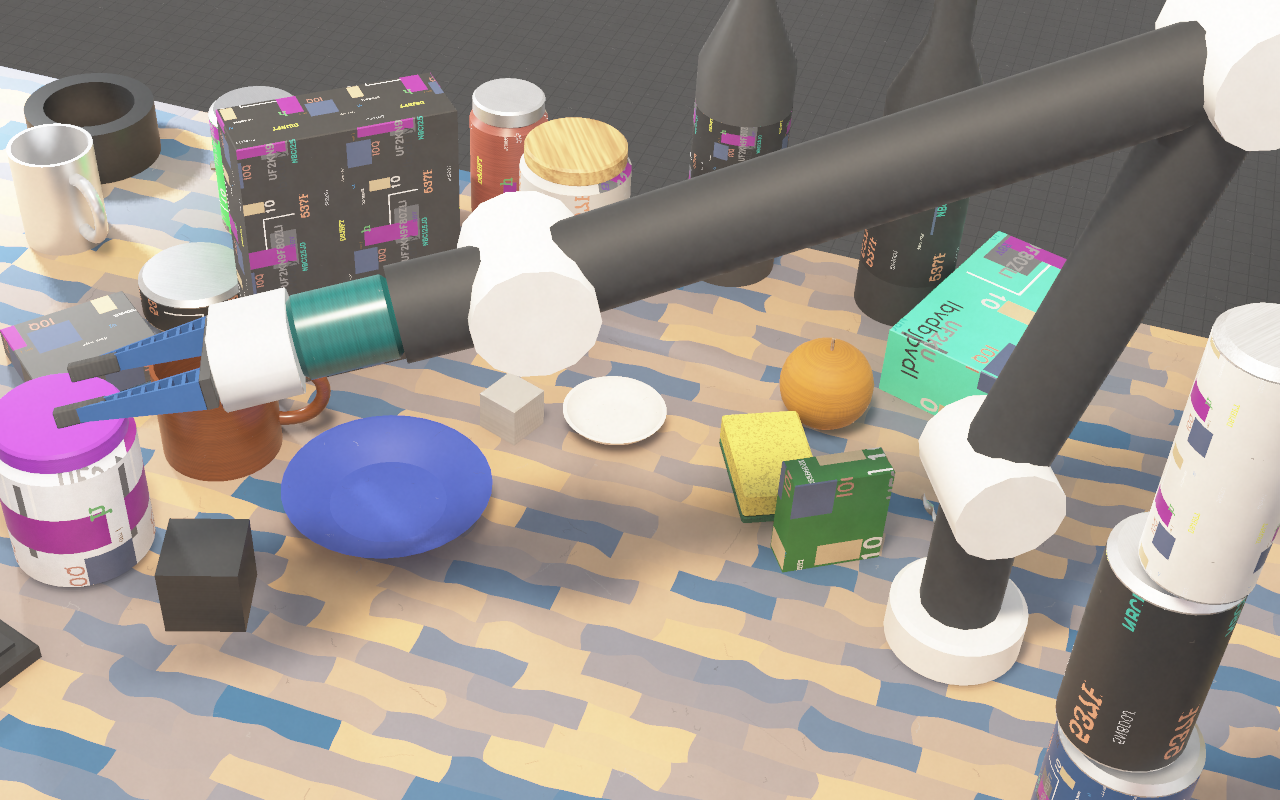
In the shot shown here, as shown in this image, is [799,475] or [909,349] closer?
[799,475]

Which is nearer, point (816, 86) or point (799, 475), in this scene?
point (799, 475)

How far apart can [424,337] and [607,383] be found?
0.412m

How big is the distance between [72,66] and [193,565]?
2.558 m

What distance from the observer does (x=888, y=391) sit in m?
1.268

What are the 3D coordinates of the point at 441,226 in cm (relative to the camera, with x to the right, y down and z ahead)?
(-14.4, -12.6, 121.0)

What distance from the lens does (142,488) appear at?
42.24 inches

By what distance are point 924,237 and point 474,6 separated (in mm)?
2495

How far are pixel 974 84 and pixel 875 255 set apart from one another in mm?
160

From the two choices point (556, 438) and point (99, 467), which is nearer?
point (99, 467)

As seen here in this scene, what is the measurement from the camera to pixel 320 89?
3297mm

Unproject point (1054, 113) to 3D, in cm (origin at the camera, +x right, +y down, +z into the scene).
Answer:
(20.2, -13.9, 81.4)

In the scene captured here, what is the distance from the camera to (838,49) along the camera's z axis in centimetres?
352.9

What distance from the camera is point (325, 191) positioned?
3.775 feet

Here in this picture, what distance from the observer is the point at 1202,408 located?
0.691m

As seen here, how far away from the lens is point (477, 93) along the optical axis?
135.6 cm

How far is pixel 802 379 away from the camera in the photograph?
119.8cm
